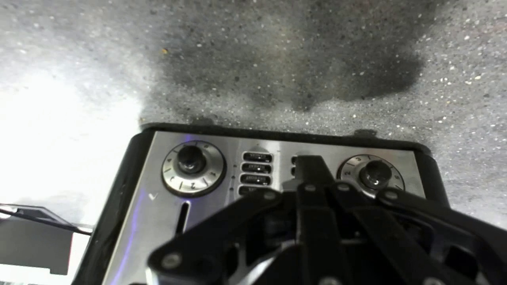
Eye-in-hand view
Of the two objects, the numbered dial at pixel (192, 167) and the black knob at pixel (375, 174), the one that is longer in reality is the numbered dial.
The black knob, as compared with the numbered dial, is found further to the right in the image.
